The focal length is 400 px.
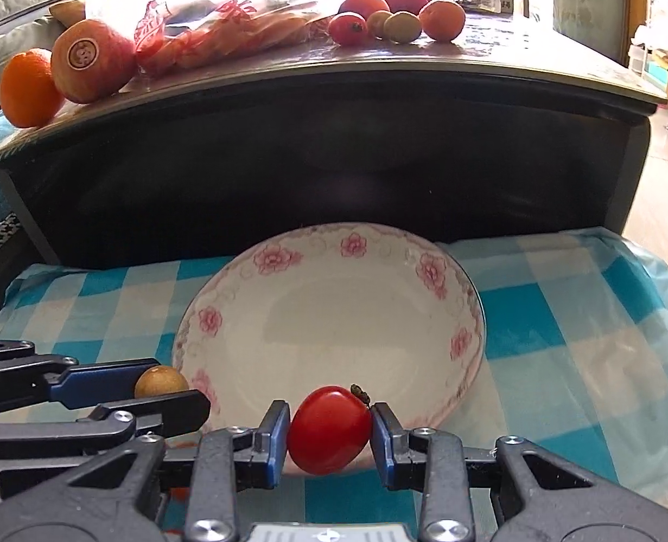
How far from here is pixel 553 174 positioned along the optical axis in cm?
26.1

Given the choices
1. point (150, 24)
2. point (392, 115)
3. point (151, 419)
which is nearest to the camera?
point (151, 419)

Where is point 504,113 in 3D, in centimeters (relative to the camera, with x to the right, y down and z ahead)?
(11.2, -10.7, 23.7)

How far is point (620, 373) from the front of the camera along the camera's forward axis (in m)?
0.195

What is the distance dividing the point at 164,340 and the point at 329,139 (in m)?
0.187

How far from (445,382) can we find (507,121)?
174mm

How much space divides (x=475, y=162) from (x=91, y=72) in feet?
1.036

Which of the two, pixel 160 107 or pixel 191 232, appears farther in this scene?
pixel 191 232

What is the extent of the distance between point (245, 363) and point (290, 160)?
0.476 ft

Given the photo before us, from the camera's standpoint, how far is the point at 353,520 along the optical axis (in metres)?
0.172

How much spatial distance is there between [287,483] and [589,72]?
0.315 metres

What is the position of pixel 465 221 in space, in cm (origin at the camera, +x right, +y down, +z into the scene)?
(10.1, -4.0, 30.0)

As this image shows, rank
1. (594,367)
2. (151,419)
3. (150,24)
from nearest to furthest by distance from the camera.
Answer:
(151,419), (594,367), (150,24)

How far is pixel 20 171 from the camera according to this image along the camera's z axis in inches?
13.75

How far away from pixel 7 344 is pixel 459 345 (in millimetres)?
229

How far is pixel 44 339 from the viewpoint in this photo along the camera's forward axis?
29.3cm

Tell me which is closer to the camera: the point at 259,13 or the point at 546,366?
the point at 546,366

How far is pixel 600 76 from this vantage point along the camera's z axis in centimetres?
20.0

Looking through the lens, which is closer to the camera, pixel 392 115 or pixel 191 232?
pixel 392 115

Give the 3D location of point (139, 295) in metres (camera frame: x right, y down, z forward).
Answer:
(-0.166, 0.018, 0.318)

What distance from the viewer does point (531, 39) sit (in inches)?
12.01

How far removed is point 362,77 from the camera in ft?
0.767

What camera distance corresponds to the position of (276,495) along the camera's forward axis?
0.610 feet
